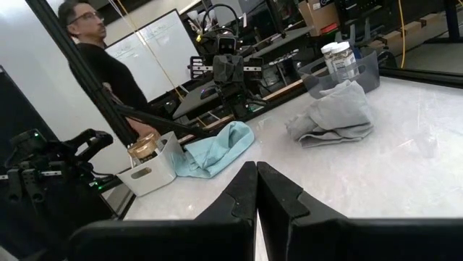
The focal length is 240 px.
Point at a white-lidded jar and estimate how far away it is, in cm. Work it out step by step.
Pixel: (344, 61)
Edges: (332, 65), (354, 57)
Span in pixels = √((354 - 332)² + (65 - 57)²) = 23 px
Real span ≈ 6.1 cm
Distance = focal length × real span / span in pixels = 240 × 6.1 / 23 = 63.7 cm
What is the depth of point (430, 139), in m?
0.328
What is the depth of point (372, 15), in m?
2.409
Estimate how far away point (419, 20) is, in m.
3.369
